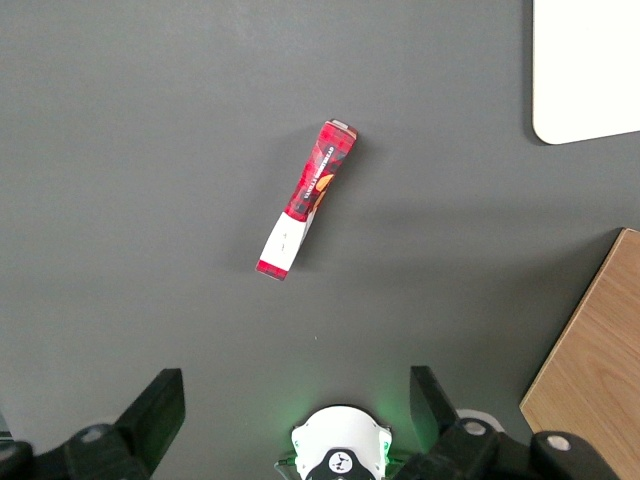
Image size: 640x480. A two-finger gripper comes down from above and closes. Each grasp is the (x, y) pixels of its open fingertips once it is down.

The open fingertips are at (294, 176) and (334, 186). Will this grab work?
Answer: Yes

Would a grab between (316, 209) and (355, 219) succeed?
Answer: No

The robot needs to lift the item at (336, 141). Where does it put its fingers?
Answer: [[284, 194], [323, 213]]

